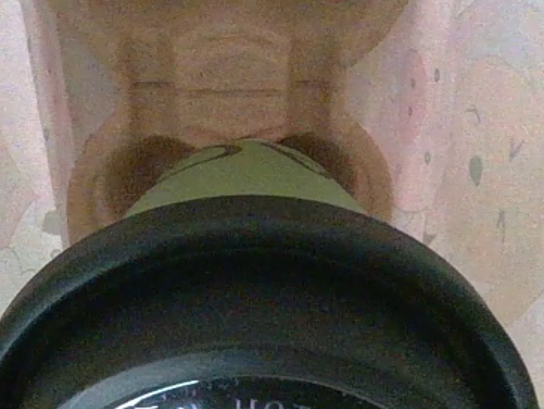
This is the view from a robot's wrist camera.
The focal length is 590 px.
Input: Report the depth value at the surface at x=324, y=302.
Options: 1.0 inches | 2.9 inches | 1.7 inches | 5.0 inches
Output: 2.9 inches
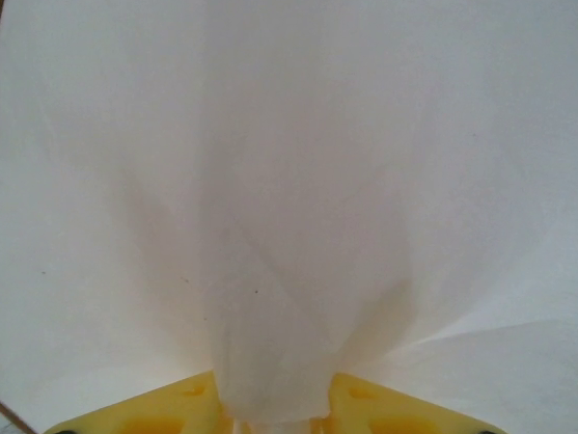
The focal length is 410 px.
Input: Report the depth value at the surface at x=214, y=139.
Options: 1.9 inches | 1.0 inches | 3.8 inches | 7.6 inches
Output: 3.8 inches
